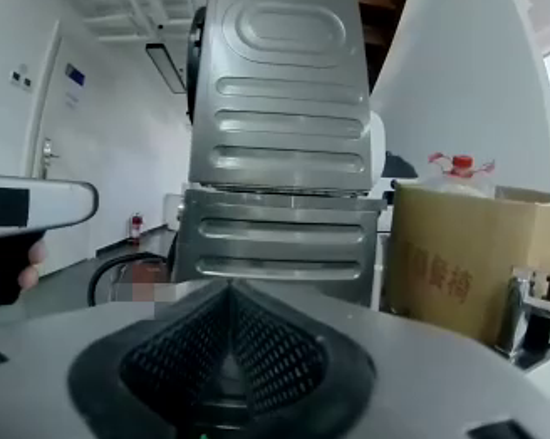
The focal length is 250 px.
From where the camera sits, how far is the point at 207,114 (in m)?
0.56

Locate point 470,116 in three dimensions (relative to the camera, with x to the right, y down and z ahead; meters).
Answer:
(0.958, -0.434, 1.018)

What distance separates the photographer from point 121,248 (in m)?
2.87

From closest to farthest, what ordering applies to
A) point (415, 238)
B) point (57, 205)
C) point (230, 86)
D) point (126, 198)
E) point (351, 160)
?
point (57, 205) < point (230, 86) < point (351, 160) < point (415, 238) < point (126, 198)

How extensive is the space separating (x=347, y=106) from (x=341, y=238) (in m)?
0.34

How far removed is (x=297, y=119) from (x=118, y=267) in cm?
117.7

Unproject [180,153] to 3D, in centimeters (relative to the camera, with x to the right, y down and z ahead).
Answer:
(-164.6, -111.3, 408.9)

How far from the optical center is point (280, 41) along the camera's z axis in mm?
559

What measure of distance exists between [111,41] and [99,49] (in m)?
0.15

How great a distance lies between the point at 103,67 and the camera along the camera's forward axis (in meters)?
1.89

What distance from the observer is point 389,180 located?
1.27 metres

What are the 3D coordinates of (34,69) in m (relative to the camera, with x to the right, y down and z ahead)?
(-1.670, -0.952, 1.074)

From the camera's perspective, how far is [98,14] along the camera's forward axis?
1432 millimetres

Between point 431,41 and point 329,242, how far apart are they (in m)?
1.40

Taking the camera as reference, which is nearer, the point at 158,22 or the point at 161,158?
the point at 158,22

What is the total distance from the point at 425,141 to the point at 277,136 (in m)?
1.19

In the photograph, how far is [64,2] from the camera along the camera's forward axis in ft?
3.57

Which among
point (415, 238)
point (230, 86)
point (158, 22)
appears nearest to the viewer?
point (230, 86)

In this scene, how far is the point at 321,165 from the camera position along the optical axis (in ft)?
2.02

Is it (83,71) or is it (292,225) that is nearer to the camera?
(292,225)

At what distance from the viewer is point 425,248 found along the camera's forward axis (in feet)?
2.45

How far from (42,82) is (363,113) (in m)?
2.10

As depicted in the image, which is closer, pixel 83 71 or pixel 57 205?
pixel 57 205
